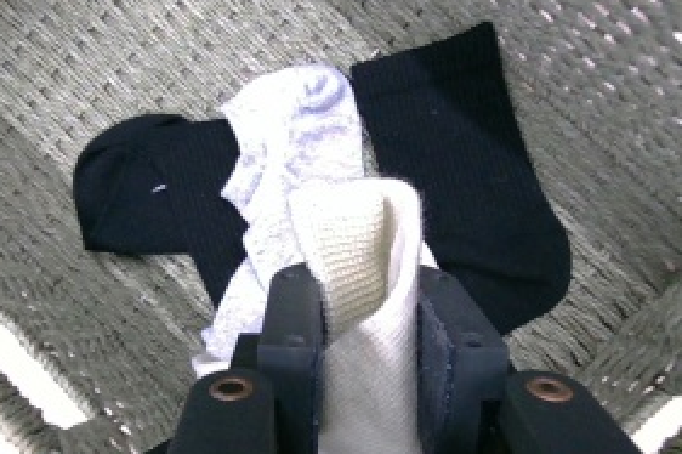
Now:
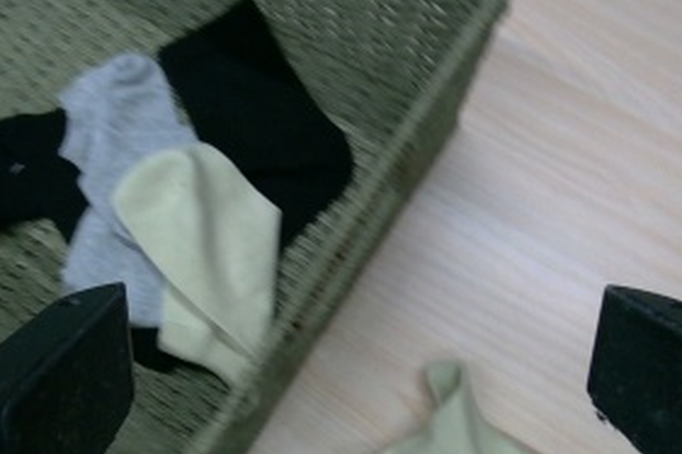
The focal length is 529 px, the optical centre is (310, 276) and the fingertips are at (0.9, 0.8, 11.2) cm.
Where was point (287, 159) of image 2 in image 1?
[493, 255]
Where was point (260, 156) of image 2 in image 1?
[461, 243]
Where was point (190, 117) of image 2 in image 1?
[378, 166]
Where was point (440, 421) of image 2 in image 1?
out of view
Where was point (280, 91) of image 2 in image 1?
[502, 160]
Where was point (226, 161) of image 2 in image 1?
[419, 230]
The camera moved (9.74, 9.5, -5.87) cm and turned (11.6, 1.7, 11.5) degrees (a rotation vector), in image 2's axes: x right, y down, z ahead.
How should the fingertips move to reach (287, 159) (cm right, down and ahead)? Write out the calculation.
Match in image 1: (493, 255)
Lens distortion: small
With the camera's turn undone = (493, 255) rotated by (-11.6, -1.7, -11.5) degrees = (480, 327)
Shift in x = 480 - 287 = 193 px
Pixels from centre = 480 - 310 = 170 px
Depth = (focal length * move right - pixels from centre * move ahead) / shift = (529 * 9.74 - 170 * (-5.87)) / 193 = (5152.46 - (-997.9)) / 193 = 6150.36 / 193 = 31.9 cm
Right of the camera = (x - centre x) * depth / focal length = (287 - 310) * 31.9 / 529 = -1.4 cm
Down from the camera = (y - centre y) * depth / focal length = (159 - 276) * 31.9 / 529 = -7.1 cm
From the fingertips = (right, down, depth) - fingertips = (-1.4, -7.1, 31.9) - (0.9, 0.8, 11.2) = (-2.3, -7.9, 20.7) cm
Would closing now pinch that exact spot? no
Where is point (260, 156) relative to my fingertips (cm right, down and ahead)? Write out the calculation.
Match in image 1: (461, 243)
Lens distortion: small
With the camera's turn undone = (461, 243) rotated by (-11.6, -1.7, -11.5) degrees = (446, 322)
Shift in x = 446 - 260 = 186 px
Pixels from centre = 446 - 310 = 136 px
Depth = (focal length * move right - pixels from centre * move ahead) / shift = (529 * 9.74 - 136 * (-5.87)) / 186 = (5152.46 - (-798.32)) / 186 = 5950.78 / 186 = 32.0 cm
Right of the camera = (x - centre x) * depth / focal length = (260 - 310) * 32.0 / 529 = -3.0 cm
Down from the camera = (y - centre y) * depth / focal length = (156 - 276) * 32.0 / 529 = -7.3 cm
From the fingertips = (right, down, depth) - fingertips = (-3.0, -7.3, 32.0) - (0.9, 0.8, 11.2) = (-3.9, -8.1, 20.8) cm
Would closing now pinch that exact spot? no
